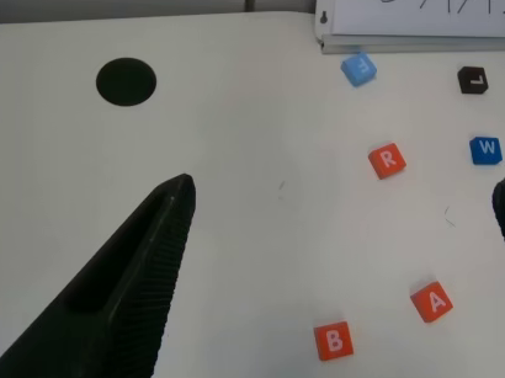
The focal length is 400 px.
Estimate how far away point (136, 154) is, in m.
0.39
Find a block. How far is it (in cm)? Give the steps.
Pixel: (333, 334)
Opposite edges: (316, 345), (350, 337)
Size in the image = √((350 - 316)² + (345 - 337)²) = 35 px
Actual size ≈ 3.1 cm
Distance from the camera = focal length · actual size / size in the image = 400 · 3.1 / 35 = 35.4 cm
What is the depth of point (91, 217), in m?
0.36
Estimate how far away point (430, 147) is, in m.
0.46
